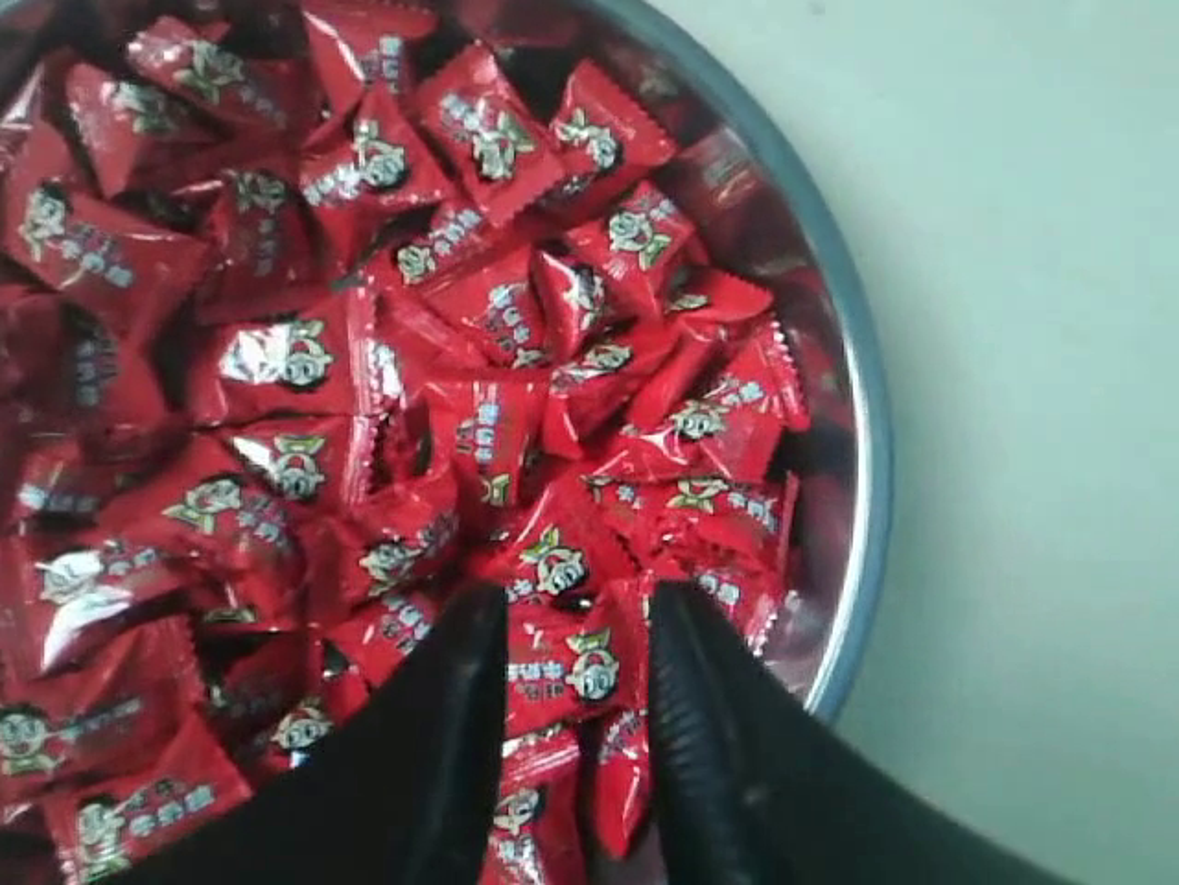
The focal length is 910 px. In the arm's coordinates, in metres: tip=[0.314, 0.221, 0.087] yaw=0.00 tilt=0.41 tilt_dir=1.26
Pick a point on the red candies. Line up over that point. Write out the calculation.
Red candies: at (371, 332)
Spot straight below the gripper: (526, 555)
Gap right in the picture: about -0.036 m
Gap up in the picture: about 0.049 m
Picture right, in the arm's axes = (cos(yaw), sin(yaw)) = (cos(0.00), sin(0.00)) = (1.000, 0.000)
Picture up, in the arm's axes = (-sin(yaw), cos(yaw)) = (0.000, 1.000)
Move = gap right * picture right + gap up * picture up = -0.036 * (1.000, 0.000) + 0.049 * (0.000, 1.000) = (-0.036, 0.049) m
New position = tip + move = (0.314, 0.221) + (-0.036, 0.049) = (0.278, 0.270) m
Distance to move = sqrt((-0.036)^2 + 0.049^2) = 0.061 m
Lined up before the move (within 0.02 m)? 0.061 >= 0.02, so no
